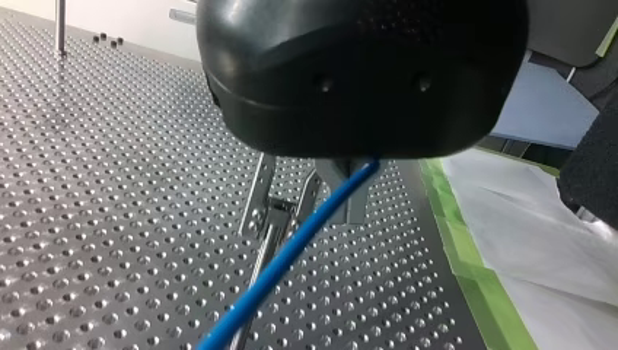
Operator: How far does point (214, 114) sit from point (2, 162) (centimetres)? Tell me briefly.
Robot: The direct distance between point (2, 162) and point (214, 114) works out to 27.7cm.
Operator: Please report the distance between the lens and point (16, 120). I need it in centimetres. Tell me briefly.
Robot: In camera coordinates, point (16, 120) has a depth of 45.5cm.
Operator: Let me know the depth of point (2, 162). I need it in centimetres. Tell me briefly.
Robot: The distance between the lens and point (2, 162) is 38.6cm.
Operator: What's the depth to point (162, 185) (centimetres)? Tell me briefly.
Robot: From where the picture was taken, point (162, 185) is about 42.4cm away.
